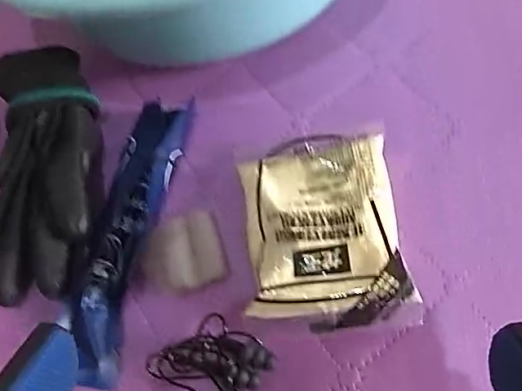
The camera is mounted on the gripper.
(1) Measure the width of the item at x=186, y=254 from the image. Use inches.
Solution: 1.5in
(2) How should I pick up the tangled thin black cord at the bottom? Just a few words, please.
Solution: Gently, without pulling it tighter.
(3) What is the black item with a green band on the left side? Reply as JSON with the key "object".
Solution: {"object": "glove"}
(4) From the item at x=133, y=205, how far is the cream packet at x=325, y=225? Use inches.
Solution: 3.6in
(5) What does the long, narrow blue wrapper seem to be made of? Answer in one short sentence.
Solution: It seems to be made of thin, shiny plastic film.
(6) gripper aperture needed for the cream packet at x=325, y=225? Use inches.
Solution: 2.7in
